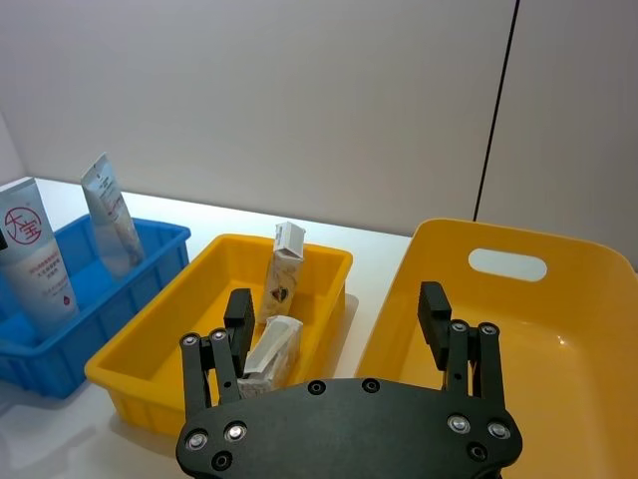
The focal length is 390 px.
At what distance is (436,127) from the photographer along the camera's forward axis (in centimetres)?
54.6

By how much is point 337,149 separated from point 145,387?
0.432m

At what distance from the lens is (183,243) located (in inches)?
20.25

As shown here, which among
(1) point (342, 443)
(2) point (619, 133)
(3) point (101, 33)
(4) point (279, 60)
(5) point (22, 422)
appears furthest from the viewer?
(3) point (101, 33)

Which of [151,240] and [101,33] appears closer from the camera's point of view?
[151,240]

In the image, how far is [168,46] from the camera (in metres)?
0.602

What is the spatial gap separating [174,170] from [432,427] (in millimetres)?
712

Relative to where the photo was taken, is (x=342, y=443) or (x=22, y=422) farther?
(x=22, y=422)

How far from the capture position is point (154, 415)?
32.5 centimetres

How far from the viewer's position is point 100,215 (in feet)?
1.438

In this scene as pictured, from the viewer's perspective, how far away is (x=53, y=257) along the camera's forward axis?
0.408 m

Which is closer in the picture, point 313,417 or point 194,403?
point 313,417

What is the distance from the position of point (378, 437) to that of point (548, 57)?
512 mm

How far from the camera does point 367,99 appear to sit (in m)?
0.557

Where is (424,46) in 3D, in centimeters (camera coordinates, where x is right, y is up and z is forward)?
(13.3, 24.6, 49.8)

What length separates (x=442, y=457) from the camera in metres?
0.099

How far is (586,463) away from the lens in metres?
0.324

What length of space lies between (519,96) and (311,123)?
0.943ft

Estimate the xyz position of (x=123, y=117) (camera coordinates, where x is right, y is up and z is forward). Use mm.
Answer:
(-354, 218, 697)

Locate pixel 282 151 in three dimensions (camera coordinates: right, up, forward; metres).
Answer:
(-0.062, 0.143, 0.640)

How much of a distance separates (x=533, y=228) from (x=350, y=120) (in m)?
0.314

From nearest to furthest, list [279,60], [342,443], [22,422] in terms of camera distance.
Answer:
1. [342,443]
2. [22,422]
3. [279,60]

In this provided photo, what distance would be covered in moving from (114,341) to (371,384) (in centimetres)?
30.0
